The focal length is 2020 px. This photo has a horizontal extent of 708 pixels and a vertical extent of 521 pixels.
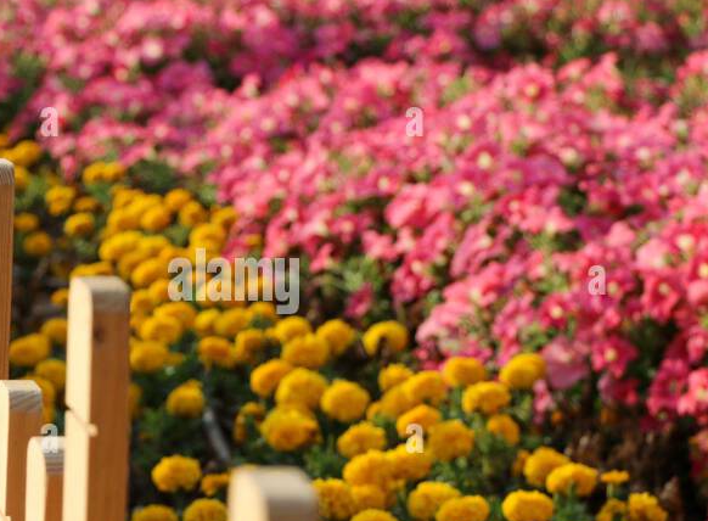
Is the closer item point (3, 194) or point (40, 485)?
point (40, 485)

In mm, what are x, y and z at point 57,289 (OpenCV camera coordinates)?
(-792, 76, 5374)

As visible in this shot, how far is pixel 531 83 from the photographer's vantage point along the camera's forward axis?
5466 millimetres

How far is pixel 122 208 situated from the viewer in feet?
16.9

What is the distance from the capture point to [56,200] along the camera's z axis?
5231 millimetres

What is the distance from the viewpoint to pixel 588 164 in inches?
192

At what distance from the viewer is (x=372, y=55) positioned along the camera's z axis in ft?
22.1

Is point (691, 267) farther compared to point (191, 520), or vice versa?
point (691, 267)

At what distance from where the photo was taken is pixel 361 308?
4.67 m

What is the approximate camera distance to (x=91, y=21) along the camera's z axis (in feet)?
21.7

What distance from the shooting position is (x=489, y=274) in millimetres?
4335

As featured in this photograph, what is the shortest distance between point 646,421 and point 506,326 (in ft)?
1.16

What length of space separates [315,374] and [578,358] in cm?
53

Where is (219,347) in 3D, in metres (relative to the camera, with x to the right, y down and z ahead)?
(-0.28, 0.18, 4.21)

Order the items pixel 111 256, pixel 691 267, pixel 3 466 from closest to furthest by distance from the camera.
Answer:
pixel 3 466, pixel 691 267, pixel 111 256

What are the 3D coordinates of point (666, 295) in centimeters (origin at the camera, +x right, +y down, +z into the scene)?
(63, 7, 416)

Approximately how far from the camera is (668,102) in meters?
5.60

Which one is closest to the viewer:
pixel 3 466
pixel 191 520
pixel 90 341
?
pixel 90 341

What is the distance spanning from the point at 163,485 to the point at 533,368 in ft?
2.58

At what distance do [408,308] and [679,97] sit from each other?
4.02 ft

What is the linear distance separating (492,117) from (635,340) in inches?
40.1

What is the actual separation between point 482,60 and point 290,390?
9.72 feet

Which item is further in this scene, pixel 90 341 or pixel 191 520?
pixel 191 520
